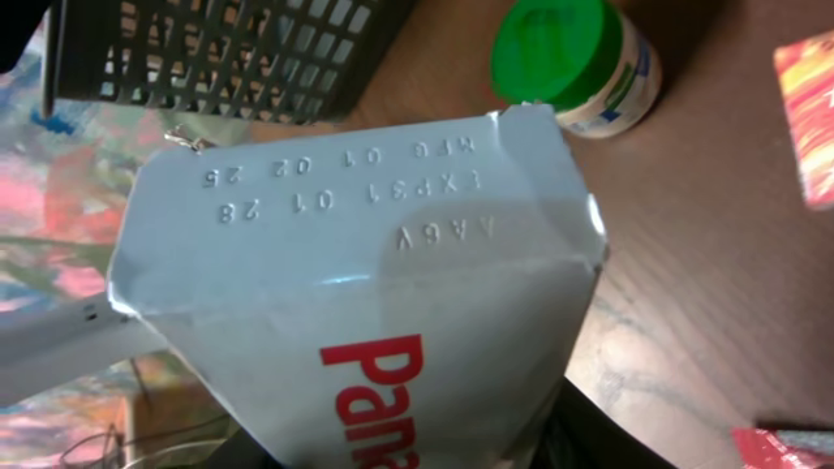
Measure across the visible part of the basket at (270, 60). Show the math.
Physical span ≈ 28.4 cm
Opposite edges: (46, 61), (378, 61)
Span in pixels = 378 − 46 = 332 px
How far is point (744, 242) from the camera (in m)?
0.214
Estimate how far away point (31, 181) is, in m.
0.786
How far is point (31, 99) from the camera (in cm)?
70.0
